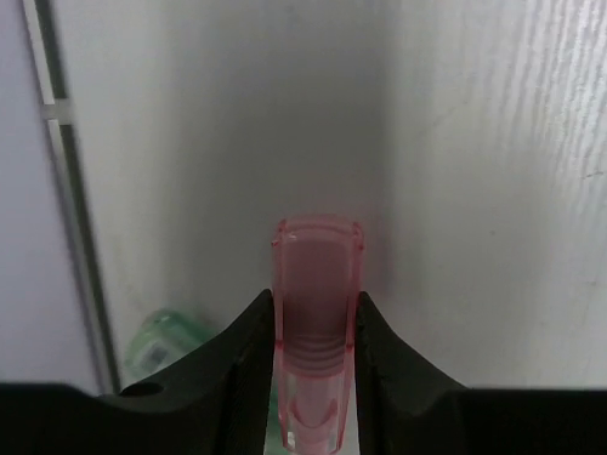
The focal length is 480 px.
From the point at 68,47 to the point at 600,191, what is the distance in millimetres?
160

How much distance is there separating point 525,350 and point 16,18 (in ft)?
0.610

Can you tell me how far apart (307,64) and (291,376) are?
91 mm

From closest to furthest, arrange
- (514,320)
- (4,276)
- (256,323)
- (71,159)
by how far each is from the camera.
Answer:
(256,323) < (514,320) < (71,159) < (4,276)

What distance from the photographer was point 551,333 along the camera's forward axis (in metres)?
0.141

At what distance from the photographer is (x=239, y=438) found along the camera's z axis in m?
0.083

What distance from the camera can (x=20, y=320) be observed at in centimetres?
19.3

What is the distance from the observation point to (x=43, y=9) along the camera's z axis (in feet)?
0.487

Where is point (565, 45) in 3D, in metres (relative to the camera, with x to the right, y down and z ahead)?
(0.065, -0.045, 0.115)

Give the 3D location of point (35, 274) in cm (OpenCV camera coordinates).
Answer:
(-10.0, 1.8, 18.3)

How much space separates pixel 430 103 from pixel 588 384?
0.102 m

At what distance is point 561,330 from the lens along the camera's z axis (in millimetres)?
140

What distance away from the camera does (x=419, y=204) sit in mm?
138

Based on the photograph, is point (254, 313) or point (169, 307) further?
point (169, 307)

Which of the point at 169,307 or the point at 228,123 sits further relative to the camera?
the point at 169,307

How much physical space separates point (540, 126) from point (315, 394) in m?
0.101

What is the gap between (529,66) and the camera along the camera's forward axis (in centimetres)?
11.9

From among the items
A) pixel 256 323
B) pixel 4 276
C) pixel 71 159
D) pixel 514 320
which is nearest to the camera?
pixel 256 323

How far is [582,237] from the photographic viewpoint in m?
0.129

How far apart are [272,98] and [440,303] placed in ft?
0.264

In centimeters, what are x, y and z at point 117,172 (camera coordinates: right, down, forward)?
(-6.1, -1.8, 16.1)

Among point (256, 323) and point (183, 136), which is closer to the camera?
point (256, 323)

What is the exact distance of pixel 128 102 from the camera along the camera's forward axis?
0.151 m
